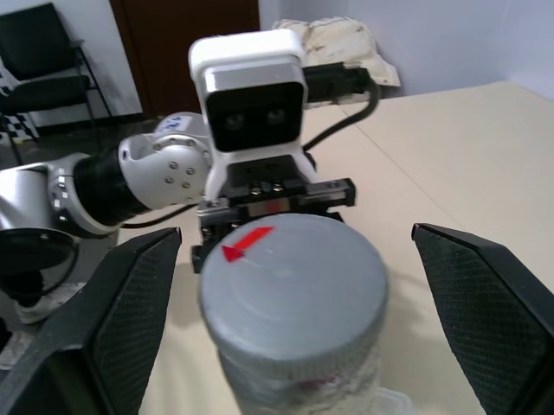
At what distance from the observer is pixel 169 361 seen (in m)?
0.31

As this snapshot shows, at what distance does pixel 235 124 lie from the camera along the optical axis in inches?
6.08

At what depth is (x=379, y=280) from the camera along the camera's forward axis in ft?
0.30

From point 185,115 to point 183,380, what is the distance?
22.2 cm

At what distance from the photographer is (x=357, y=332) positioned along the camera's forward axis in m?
0.08

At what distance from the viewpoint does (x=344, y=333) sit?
0.266 ft

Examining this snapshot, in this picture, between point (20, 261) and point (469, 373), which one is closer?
point (469, 373)

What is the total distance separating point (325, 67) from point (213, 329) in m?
0.13

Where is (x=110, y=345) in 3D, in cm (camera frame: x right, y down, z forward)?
(-2.8, 2.4, 6.0)

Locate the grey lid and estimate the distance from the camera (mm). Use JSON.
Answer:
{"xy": [290, 290], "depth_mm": 86}

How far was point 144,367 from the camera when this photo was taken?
74 millimetres

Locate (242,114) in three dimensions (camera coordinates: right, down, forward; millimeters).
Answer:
(-13, -40, 150)

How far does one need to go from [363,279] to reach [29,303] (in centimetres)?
136.0

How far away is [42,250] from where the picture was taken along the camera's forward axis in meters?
0.26

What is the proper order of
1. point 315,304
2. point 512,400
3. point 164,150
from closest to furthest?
1. point 512,400
2. point 315,304
3. point 164,150

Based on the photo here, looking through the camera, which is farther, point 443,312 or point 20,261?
point 20,261

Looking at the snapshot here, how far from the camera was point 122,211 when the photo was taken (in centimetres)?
27.2

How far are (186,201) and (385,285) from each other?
0.21 metres
